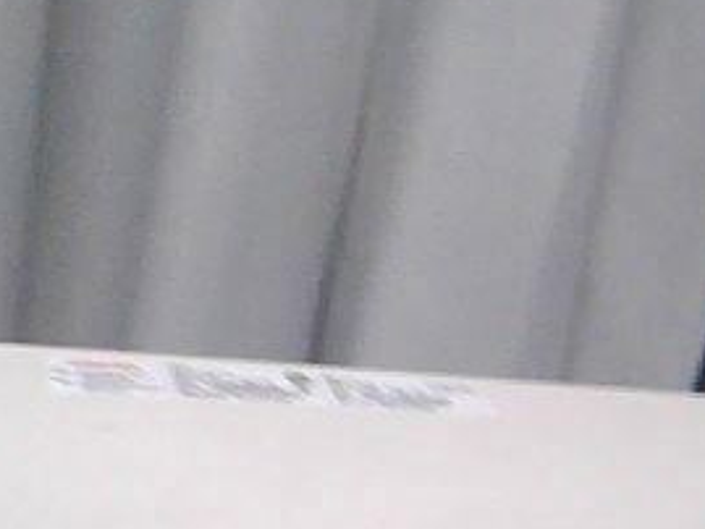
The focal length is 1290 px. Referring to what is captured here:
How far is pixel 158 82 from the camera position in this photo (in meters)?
0.574

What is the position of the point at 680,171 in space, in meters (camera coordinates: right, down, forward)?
(0.174, -0.050, 0.677)

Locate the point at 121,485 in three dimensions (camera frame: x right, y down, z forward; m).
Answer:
(-0.060, 0.058, 0.345)

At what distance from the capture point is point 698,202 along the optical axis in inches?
26.95

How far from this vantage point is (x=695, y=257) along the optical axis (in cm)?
69.5

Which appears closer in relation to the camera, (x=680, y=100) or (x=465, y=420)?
(x=465, y=420)

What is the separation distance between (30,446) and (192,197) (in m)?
0.232

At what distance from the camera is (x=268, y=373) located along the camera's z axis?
1.403 feet

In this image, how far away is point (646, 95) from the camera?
65.8 cm

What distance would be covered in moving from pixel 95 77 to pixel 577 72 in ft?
0.706

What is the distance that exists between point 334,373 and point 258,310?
0.184 metres

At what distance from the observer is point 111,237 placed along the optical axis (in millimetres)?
597

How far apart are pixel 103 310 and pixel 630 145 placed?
279mm

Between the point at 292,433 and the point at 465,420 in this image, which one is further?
the point at 465,420

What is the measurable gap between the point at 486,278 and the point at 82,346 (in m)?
0.193

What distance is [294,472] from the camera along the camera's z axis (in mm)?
369

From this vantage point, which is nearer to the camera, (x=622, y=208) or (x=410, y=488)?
(x=410, y=488)

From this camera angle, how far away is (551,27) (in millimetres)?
584

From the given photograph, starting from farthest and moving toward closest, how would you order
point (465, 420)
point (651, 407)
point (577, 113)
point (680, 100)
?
point (680, 100)
point (577, 113)
point (651, 407)
point (465, 420)

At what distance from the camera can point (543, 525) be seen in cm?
37.2

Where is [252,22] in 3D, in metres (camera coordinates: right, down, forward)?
(-0.041, -0.102, 0.551)

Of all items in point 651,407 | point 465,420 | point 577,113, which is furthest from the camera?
point 577,113

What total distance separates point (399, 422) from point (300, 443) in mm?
42
